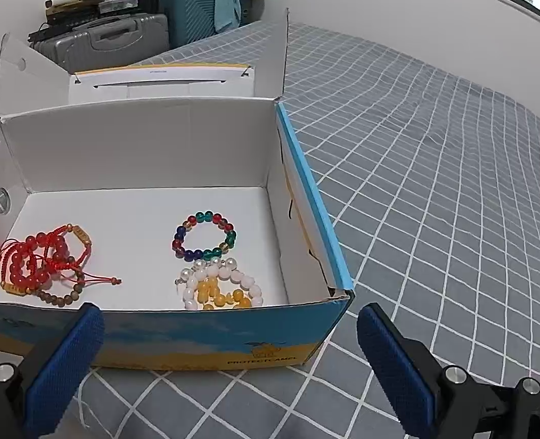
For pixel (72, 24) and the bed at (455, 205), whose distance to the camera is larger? Pixel (72, 24).
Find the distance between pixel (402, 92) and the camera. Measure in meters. 0.819 meters.
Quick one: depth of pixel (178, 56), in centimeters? 82.0 centimeters.
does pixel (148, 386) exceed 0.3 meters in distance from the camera No.
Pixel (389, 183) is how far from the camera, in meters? 0.450 meters.
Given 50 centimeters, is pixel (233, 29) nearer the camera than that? No.
